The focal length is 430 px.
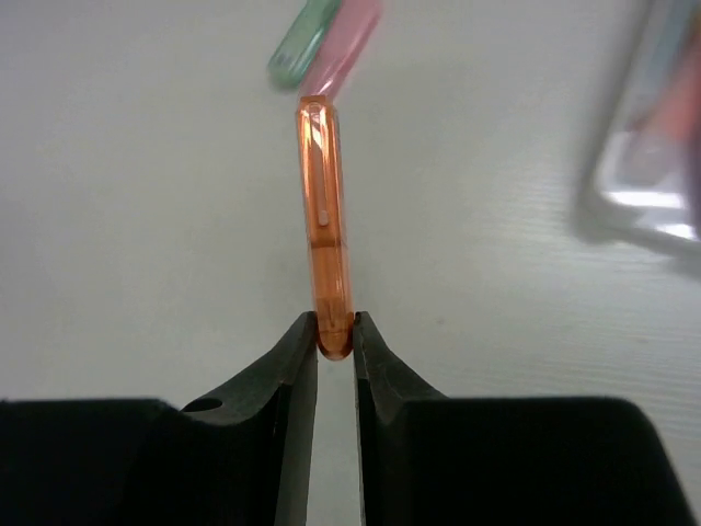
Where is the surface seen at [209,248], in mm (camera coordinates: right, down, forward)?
(-100, -13, 304)

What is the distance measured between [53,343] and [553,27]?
1.365 feet

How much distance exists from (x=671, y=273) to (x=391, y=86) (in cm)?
19.4

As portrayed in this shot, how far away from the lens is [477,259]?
9.84 inches

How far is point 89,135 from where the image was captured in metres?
0.35

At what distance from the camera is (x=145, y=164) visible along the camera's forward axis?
13.08 inches

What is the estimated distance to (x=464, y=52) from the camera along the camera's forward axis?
0.883 feet

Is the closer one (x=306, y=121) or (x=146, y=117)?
(x=306, y=121)

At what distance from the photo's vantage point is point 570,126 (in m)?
0.24

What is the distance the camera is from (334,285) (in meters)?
0.13

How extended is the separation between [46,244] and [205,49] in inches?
8.05

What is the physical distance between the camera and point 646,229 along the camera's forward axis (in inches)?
8.55

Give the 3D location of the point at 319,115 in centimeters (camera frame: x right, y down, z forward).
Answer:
(-0.9, -4.2, 12.2)

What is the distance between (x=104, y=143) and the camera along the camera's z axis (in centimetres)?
34.8

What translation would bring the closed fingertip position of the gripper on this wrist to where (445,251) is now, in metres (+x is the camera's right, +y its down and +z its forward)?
(0.060, -0.028, 0.107)

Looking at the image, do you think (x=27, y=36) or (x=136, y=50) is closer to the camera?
(x=136, y=50)

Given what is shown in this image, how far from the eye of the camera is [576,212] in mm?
237

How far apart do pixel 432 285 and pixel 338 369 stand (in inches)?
2.99

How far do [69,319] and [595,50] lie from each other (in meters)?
0.41

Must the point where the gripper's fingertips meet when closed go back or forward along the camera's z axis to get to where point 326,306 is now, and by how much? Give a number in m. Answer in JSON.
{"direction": "back", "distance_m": 0.019}

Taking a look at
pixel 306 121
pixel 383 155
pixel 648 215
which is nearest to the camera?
pixel 306 121

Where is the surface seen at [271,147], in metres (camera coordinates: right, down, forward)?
(-0.057, -0.082, 0.301)

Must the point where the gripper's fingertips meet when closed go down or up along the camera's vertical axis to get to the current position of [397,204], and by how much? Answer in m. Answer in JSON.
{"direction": "up", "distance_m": 0.057}

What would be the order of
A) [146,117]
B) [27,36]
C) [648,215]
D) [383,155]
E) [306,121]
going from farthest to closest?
[27,36]
[146,117]
[383,155]
[648,215]
[306,121]

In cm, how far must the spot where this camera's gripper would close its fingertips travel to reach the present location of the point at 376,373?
6.0

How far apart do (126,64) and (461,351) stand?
1.137 ft

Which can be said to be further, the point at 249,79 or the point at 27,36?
the point at 27,36
